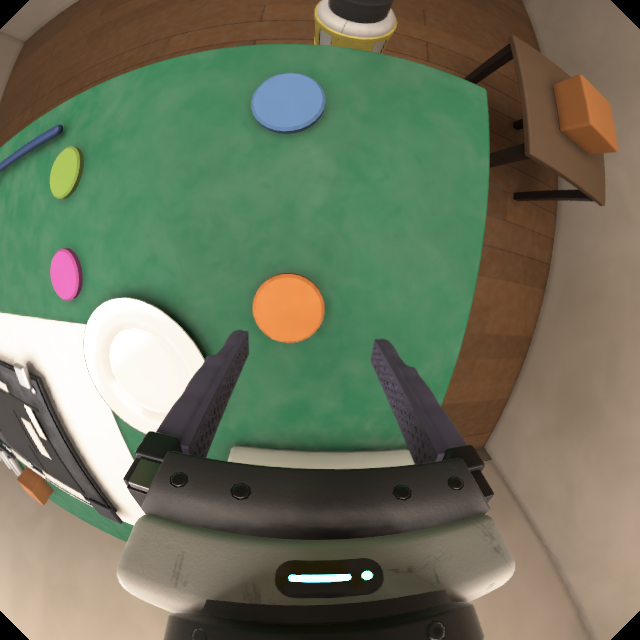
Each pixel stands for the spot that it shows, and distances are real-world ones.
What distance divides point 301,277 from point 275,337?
6.7cm

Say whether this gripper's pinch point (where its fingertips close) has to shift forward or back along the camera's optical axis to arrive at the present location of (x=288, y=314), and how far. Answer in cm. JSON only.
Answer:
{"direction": "forward", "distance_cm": 8.8}

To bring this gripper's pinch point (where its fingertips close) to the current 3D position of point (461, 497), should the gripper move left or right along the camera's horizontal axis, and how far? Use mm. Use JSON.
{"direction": "right", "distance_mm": 40}

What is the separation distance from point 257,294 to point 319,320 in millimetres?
66

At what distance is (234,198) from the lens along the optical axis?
225mm

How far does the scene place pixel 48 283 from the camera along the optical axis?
0.233 metres

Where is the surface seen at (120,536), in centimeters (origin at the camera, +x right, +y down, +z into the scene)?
(-76.3, 82.8, 53.1)

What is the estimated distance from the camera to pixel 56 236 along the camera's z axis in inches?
8.40

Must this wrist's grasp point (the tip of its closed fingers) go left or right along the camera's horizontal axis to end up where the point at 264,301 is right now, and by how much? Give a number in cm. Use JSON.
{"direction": "left", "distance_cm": 4.8}

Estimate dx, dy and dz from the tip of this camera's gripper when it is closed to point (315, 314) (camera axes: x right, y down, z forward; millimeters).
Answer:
(1, -23, 89)

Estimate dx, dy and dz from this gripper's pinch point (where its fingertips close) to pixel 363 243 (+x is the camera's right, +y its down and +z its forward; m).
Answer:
(0.048, -0.092, 0.078)

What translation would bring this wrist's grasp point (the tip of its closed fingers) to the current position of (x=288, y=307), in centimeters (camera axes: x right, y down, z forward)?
(-2.5, -3.0, 8.6)

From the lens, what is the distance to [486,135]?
0.666 ft

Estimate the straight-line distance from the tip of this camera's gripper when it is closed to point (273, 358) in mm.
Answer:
127

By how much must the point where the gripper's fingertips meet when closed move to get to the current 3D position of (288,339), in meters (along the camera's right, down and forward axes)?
(-0.026, 0.003, 0.097)

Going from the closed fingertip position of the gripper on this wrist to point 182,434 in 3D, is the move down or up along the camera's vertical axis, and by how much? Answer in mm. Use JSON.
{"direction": "down", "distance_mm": 20}

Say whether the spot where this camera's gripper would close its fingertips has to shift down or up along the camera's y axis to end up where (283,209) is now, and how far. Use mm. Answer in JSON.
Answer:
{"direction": "up", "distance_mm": 123}

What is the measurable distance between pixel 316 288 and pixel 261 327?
68 millimetres

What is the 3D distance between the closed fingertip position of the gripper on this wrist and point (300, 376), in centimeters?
13.5

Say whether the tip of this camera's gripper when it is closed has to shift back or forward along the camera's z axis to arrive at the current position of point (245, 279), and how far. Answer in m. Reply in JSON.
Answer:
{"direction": "forward", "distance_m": 0.085}
